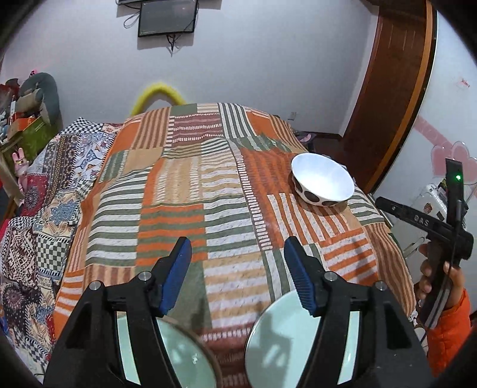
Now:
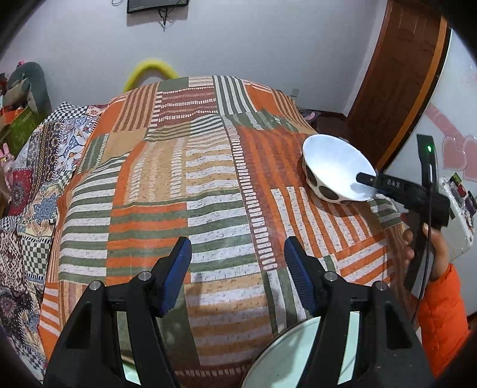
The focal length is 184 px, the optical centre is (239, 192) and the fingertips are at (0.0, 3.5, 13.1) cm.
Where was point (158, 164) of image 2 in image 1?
[179, 176]
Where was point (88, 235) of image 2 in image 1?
[119, 228]
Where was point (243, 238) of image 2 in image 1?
[247, 228]
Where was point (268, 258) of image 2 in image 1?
[265, 242]
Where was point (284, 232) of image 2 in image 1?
[277, 224]
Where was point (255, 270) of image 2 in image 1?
[256, 250]
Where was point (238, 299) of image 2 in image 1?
[244, 270]
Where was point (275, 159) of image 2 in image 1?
[271, 173]
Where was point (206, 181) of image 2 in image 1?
[218, 188]
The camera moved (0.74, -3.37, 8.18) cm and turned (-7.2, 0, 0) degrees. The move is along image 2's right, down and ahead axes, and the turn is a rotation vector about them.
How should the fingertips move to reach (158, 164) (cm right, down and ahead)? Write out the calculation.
Same point in image 1: (179, 176)
Lens distortion: too large to triangulate
Depth ≈ 27.5 cm
Right of the camera ≈ -13.1 cm
Down from the camera ≈ -4.6 cm
Offset = (right, down, depth) − fingertips = (-13.1, -4.6, 27.5) − (0.0, 3.5, 13.1) = (-13.1, -8.1, 14.4) cm
Between the fingers? no
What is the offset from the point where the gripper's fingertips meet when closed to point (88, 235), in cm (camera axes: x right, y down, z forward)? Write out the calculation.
Same point in image 1: (119, 228)
Lens distortion: too large to triangulate
Depth ≈ 19.1 cm
Right of the camera ≈ -21.6 cm
Down from the camera ≈ 6.2 cm
Offset = (right, down, depth) − fingertips = (-21.6, 6.2, 19.1) − (0.0, 3.5, 13.1) = (-21.6, 2.7, 6.0) cm
Between the fingers? no
